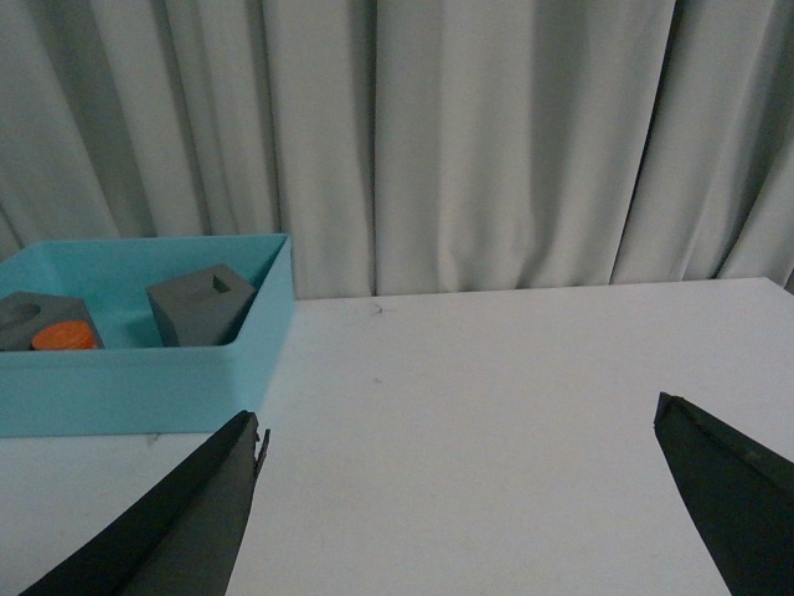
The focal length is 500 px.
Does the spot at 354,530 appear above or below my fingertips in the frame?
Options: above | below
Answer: below
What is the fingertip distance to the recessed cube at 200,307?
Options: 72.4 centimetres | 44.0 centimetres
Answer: 44.0 centimetres
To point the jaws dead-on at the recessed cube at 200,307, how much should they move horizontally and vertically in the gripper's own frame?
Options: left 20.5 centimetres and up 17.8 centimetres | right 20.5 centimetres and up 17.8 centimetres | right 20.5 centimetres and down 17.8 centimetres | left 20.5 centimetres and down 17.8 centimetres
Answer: left 20.5 centimetres and down 17.8 centimetres
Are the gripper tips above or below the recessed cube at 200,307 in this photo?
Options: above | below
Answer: below
